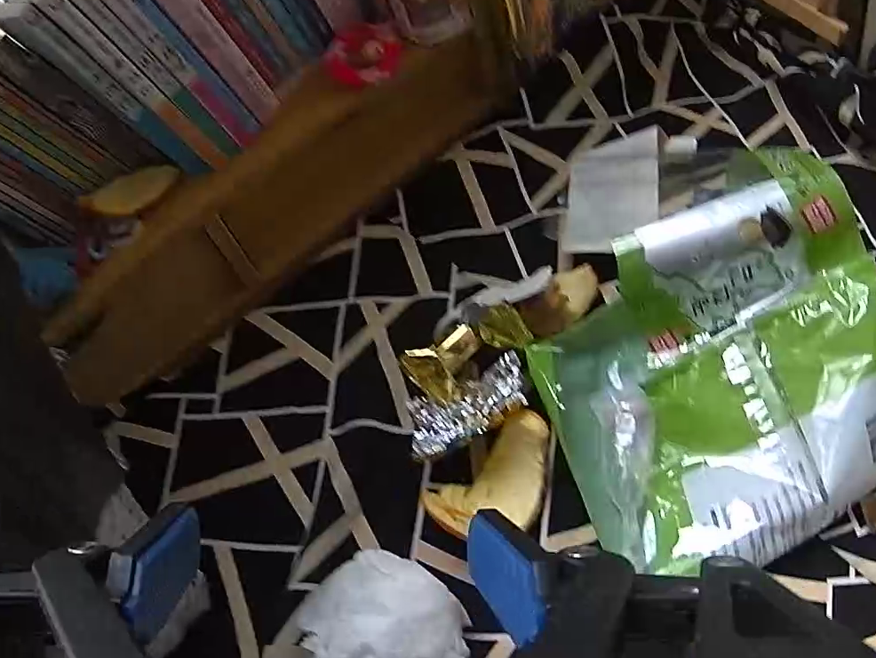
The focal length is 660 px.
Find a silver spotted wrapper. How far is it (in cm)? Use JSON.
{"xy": [438, 427], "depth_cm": 33.8}
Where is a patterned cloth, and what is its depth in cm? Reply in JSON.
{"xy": [285, 435], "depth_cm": 39.3}
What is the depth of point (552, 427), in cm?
32.4
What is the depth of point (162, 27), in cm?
33.5
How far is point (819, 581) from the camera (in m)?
0.246
